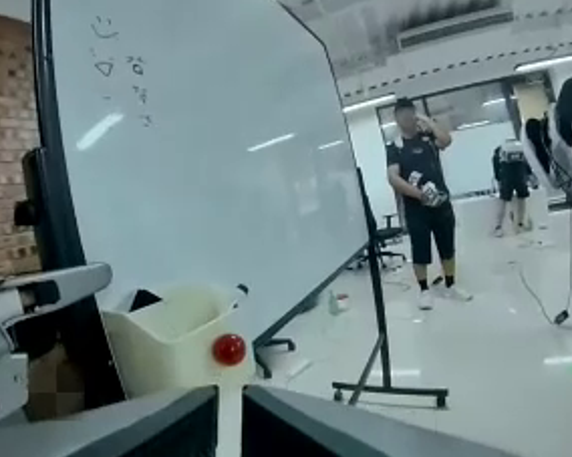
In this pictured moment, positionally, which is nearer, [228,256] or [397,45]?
[228,256]

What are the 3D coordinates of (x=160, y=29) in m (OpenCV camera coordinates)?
(-0.169, -0.287, 0.365)

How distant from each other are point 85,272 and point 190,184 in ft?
0.640

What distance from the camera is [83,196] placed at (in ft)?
0.814

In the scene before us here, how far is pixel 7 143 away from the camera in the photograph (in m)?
0.980

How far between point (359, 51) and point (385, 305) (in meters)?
2.938

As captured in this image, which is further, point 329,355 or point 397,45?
point 397,45

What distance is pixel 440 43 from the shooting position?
288.0 centimetres

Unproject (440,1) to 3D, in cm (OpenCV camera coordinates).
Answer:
(158.2, -223.3, 253.1)

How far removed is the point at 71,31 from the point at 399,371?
1801 millimetres

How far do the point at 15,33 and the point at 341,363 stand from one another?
251.5 cm

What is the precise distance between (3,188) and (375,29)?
3.557 metres

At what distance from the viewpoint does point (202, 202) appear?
1.297 ft

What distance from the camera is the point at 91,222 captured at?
25.2 cm

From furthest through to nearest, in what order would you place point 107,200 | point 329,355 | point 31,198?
1. point 329,355
2. point 107,200
3. point 31,198

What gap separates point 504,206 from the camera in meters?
3.464

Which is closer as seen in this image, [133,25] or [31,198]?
[31,198]

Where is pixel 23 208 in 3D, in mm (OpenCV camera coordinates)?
(-229, -21, 207)

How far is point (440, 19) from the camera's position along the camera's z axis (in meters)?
2.884

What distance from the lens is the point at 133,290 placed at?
11.02 inches

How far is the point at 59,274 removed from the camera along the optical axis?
0.191 meters

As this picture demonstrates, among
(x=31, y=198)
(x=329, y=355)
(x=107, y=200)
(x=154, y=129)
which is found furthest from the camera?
(x=329, y=355)

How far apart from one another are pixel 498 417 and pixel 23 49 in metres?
2.753
